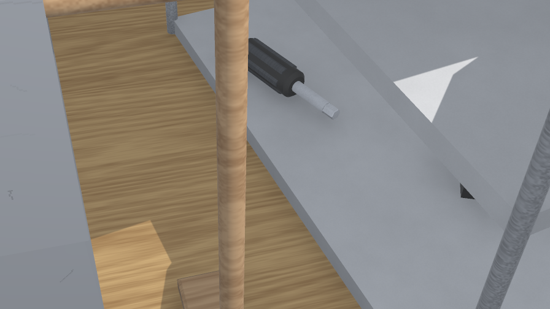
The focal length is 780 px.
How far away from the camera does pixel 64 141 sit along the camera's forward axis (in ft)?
0.89

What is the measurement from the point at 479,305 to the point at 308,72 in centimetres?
32.4

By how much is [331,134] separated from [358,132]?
2.1cm

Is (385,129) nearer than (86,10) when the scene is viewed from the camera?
No

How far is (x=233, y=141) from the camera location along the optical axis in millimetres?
302

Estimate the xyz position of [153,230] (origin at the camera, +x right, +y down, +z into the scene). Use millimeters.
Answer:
(-82, 52, 531)

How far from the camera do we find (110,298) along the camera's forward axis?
1.607ft

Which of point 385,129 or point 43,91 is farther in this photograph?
point 385,129

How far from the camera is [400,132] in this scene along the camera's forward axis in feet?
1.94

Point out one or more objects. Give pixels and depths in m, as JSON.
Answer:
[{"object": "screwdriver", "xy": [283, 76], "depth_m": 0.601}]

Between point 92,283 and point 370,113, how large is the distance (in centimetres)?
30.6

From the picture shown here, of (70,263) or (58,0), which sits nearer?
(58,0)

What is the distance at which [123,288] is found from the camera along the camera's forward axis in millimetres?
496

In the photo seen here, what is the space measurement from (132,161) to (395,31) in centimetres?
25.0

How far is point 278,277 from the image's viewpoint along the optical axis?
507 millimetres

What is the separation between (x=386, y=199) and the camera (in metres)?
0.54

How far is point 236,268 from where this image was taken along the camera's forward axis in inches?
14.05

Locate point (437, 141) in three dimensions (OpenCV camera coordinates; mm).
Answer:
(74, -6, 356)
